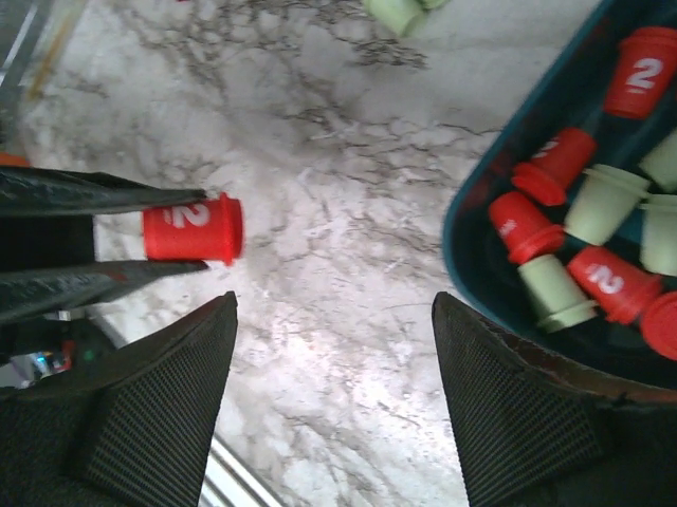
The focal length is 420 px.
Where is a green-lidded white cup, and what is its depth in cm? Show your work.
Location: (611, 192)
Edges: (591, 243), (620, 170)
Size in the image = sqrt((620 - 591)^2 + (243 - 170)^2) = 79 px
True size: about 4.4 cm
Depth = focal length * true size / size in the image = 420 * 4.4 / 79 = 23.4 cm
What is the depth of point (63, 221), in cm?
21.1
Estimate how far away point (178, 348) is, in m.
0.096
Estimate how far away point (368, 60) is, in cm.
34.4
